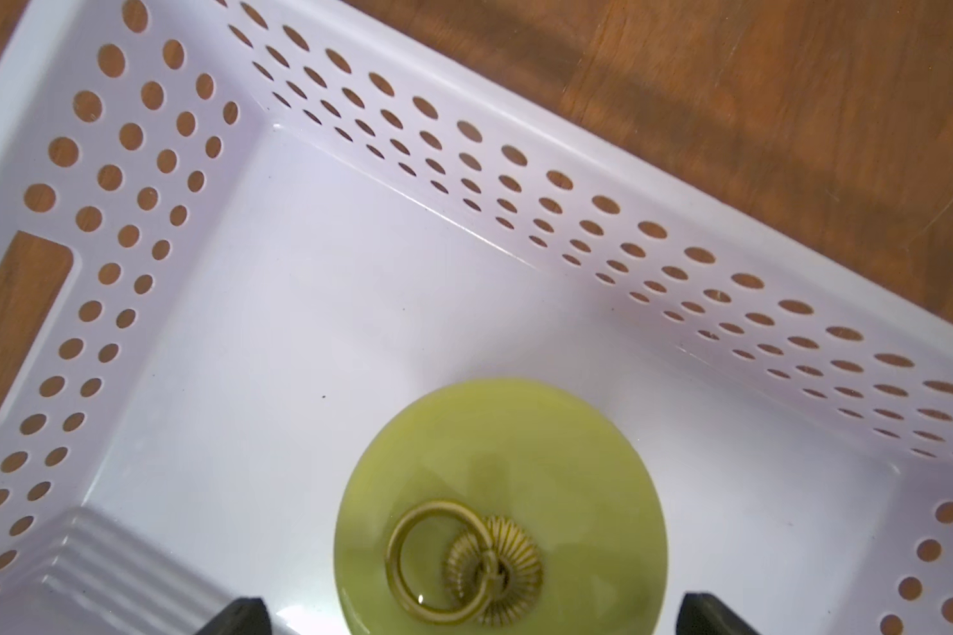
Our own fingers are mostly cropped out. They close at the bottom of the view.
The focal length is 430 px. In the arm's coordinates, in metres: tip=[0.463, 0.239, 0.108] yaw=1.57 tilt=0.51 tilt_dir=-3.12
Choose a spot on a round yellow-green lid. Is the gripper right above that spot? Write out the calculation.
Round yellow-green lid: pixel (501, 465)
Where the gripper would land: (479, 623)
Gap right in the picture ≈ 0.004 m
Gap up in the picture ≈ 0.032 m
Picture right, in the arm's axes = (cos(yaw), sin(yaw)) = (cos(1.57), sin(1.57)) = (0.001, 1.000)
Picture up, in the arm's axes = (-sin(yaw), cos(yaw)) = (-1.000, 0.001)
Move = gap right × picture right + gap up × picture up = 0.004 × (0.001, 1.000) + 0.032 × (-1.000, 0.001) = (-0.032, 0.004) m
Goal = tip + move = (0.463, 0.239) + (-0.032, 0.004) = (0.431, 0.243) m
Length of the move = √((-0.032)² + 0.004²) = 0.032 m
Lined up (within 0.02 m)? 0.032 ≥ 0.02, so no
